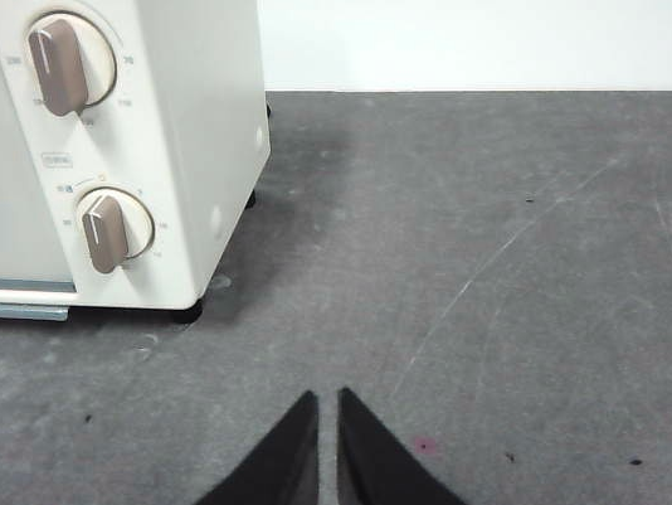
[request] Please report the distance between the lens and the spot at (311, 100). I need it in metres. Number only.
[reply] 0.675
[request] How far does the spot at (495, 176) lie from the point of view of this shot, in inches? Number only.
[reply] 19.2
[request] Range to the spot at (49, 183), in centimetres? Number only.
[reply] 25.9
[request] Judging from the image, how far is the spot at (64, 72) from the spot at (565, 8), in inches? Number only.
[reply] 22.8
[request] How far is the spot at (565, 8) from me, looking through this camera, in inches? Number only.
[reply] 24.9
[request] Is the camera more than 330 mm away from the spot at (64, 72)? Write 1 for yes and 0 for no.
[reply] 0
